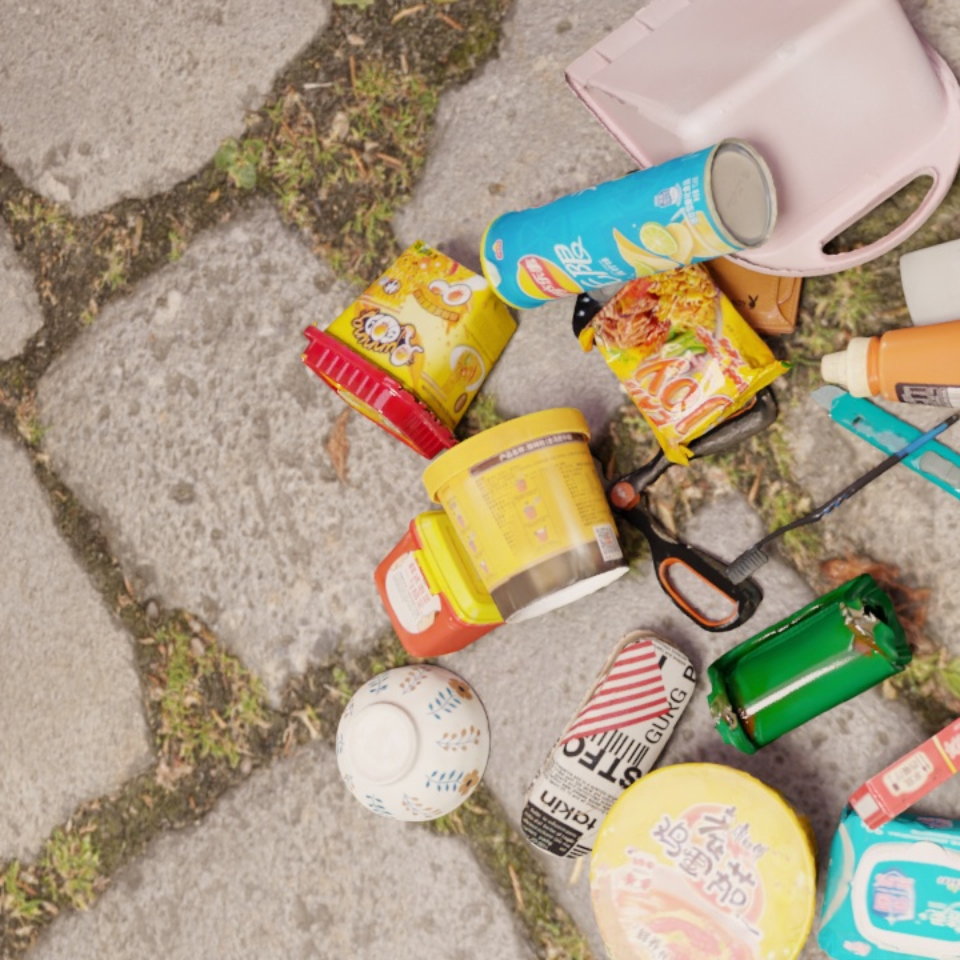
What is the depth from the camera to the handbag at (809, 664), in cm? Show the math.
Opposite edges: (712, 714), (896, 613)
True size across the view ~ 13.2 cm
Size in pixels = sqrt((896 - 712)**2 + (714 - 613)**2) = 210 px
Focal length ~ 1220 px
Distance = focal length * true size / size in pixels = 1220 * 13.2 / 210 = 76.7 cm
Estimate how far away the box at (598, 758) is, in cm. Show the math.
Opposite edges: (673, 644), (544, 851)
True size across the view ~ 16.8 cm
Size in pixels = sqrt((673 - 544)**2 + (851 - 644)**2) = 244 px
Distance = focal length * true size / size in pixels = 1220 * 16.8 / 244 = 84.0 cm
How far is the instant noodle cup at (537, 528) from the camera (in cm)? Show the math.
Opposite edges: (494, 426), (566, 604)
True size across the view ~ 13.0 cm
Size in pixels = sqrt((566 - 494)**2 + (604 - 426)**2) = 192 px
Distance = focal length * true size / size in pixels = 1220 * 13.0 / 192 = 82.6 cm
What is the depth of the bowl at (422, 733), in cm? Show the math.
Opposite edges: (412, 664), (412, 821)
True size across the view ~ 11.2 cm
Size in pixels = 821 - 664 = 157 px
Distance = focal length * true size / size in pixels = 1220 * 11.2 / 157 = 87.0 cm
